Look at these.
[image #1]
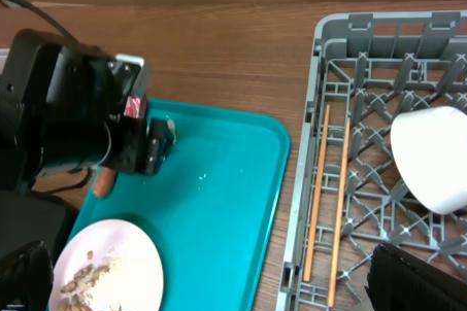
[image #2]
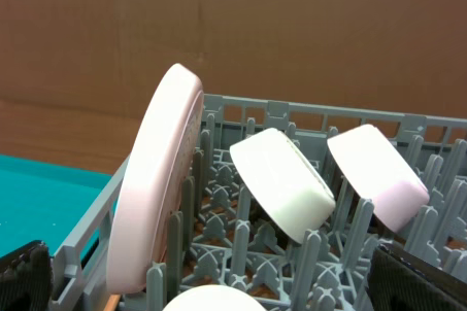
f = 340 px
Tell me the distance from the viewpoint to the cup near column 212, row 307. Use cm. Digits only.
15.5

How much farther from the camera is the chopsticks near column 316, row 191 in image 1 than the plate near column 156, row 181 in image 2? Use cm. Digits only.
25.0

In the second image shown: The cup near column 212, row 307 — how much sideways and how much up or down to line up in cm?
0.2 right, then 6.5 down

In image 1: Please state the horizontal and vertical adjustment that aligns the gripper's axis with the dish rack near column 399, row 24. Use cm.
24.0 right, then 2.7 up

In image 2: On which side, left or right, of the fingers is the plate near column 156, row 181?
left

